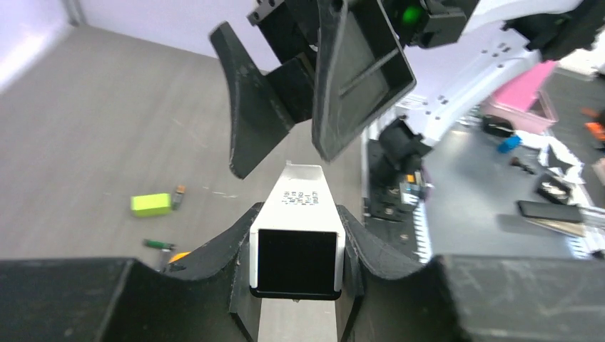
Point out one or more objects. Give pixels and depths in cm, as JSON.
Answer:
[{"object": "lime-green block", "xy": [151, 204], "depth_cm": 47.5}, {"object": "long white remote control", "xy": [300, 202], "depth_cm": 11.7}]

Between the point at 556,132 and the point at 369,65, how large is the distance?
300.9 centimetres

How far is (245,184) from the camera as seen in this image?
56.4cm

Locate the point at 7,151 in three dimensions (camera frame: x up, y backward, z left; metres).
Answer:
(0.033, -0.500, 0.483)

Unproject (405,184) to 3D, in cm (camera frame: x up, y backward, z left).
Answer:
(-2.6, -63.5, -21.2)

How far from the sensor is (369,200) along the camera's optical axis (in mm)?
597

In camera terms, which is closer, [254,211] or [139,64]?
[254,211]

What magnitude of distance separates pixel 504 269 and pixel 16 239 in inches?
22.95

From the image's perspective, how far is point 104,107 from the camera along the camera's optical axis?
0.597 m

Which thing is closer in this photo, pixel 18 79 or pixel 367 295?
pixel 367 295

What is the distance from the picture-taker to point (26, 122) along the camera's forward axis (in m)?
0.540

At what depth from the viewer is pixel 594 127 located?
2.578 metres

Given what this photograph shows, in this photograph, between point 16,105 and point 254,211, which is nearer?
point 254,211

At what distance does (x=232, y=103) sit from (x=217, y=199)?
328mm

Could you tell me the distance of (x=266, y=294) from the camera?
94 millimetres

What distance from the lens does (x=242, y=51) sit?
242mm

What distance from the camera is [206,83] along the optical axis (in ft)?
2.312

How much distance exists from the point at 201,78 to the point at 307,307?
0.546 m
